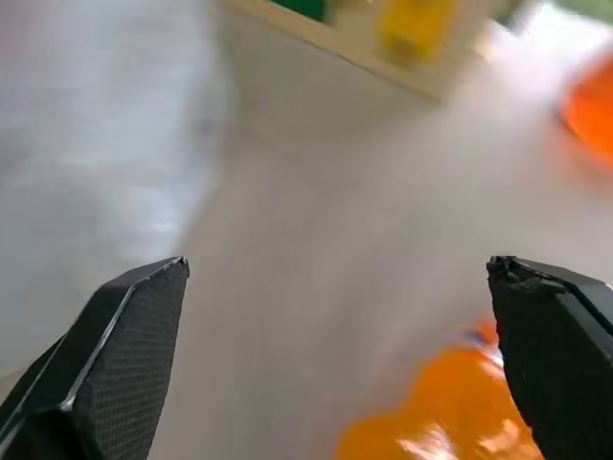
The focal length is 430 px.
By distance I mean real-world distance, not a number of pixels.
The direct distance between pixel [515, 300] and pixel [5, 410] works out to 9.0cm.
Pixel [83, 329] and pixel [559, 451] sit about 8.1cm from each other.
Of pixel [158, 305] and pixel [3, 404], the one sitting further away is pixel [158, 305].
